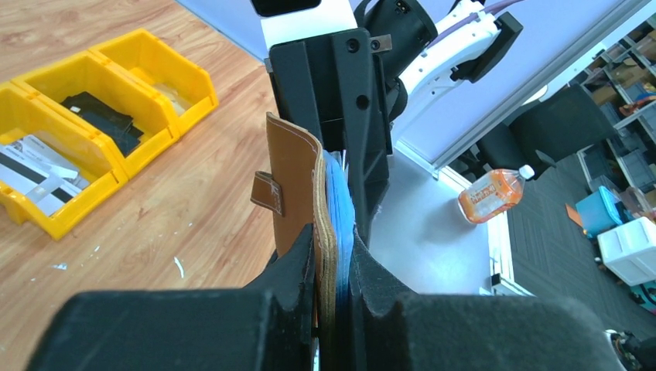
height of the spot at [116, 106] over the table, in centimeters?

about 1.8 centimeters

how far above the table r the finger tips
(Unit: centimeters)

about 39.5 centimeters

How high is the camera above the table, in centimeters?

about 51.0 centimeters

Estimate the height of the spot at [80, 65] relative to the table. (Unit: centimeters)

about 6.6 centimeters

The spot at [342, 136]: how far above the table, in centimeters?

about 39.5 centimeters

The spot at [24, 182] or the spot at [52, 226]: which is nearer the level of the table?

the spot at [24, 182]

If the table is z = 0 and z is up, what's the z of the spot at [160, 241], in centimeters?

about 0.0 centimeters

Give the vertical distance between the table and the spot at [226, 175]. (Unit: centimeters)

about 0.0 centimeters

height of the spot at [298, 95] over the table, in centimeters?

about 39.7 centimeters

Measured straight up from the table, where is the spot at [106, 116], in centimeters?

about 1.7 centimeters

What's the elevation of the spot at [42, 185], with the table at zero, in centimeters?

about 2.3 centimeters

